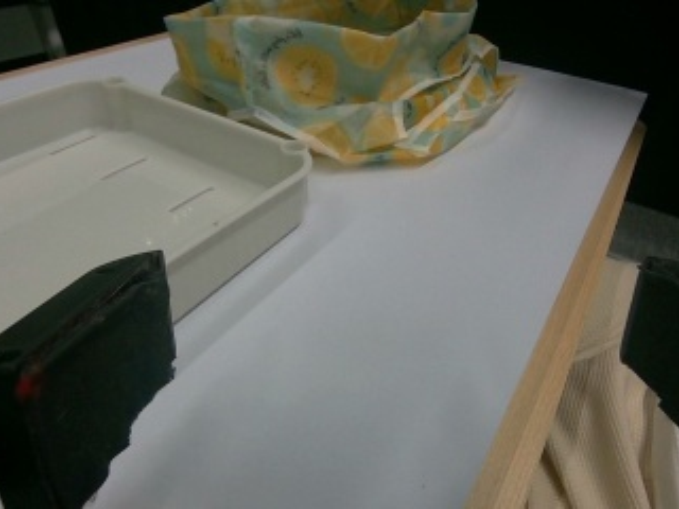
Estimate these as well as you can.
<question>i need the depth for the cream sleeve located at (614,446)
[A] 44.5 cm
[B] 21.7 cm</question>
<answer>B</answer>
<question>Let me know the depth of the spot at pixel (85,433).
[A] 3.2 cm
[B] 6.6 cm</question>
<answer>B</answer>
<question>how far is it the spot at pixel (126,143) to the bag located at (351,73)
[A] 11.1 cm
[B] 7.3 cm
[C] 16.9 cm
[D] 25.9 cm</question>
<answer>C</answer>
